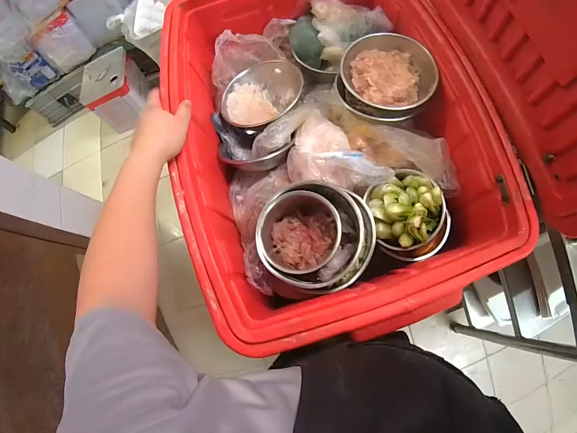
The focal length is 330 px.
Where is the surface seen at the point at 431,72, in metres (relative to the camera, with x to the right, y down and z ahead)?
(0.251, -0.264, 0.509)

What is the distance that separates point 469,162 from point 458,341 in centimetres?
101.7

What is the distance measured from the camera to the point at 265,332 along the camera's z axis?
1.280ft

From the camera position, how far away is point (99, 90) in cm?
114.4

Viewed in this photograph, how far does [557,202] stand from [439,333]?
0.996 metres

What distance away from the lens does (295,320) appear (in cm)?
39.1

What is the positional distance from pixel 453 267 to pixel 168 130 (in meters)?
0.418

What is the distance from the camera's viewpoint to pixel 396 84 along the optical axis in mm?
522

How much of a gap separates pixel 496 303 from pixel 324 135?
0.839 meters

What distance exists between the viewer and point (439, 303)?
380 mm

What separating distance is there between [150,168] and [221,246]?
0.491 feet

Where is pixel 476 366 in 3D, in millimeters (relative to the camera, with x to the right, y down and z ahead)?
(805, 667, 1151)

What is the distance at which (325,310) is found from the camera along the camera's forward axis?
1.289 ft

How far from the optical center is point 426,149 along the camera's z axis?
45.4 cm

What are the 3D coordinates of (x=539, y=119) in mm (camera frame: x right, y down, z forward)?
(360, -147, 358)

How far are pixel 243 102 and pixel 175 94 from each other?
0.198 metres

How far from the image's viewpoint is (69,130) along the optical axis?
56.69 inches

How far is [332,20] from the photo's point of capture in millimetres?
571
